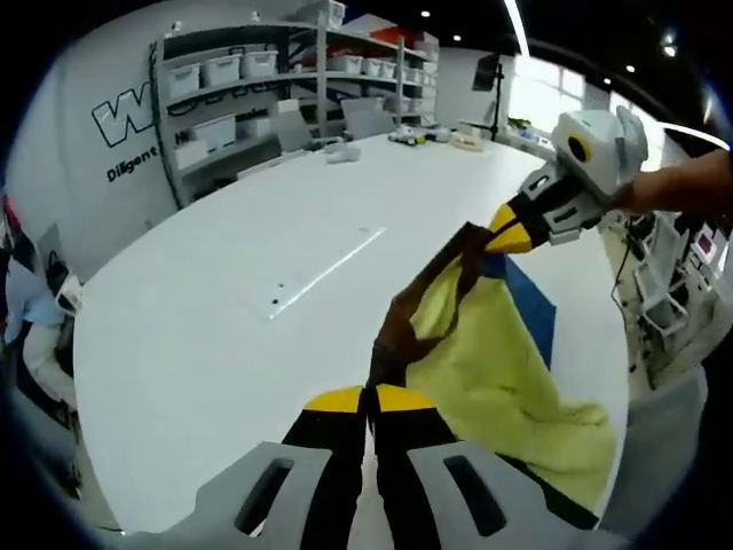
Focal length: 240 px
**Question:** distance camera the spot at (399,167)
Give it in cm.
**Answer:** 78

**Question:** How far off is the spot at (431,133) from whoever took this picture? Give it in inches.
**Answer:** 44

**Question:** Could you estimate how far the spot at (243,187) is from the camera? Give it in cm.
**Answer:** 68

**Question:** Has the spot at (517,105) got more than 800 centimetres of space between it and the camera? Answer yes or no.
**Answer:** No.

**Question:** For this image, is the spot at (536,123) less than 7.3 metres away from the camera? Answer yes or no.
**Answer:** Yes.

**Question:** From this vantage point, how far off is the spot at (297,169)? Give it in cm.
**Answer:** 79

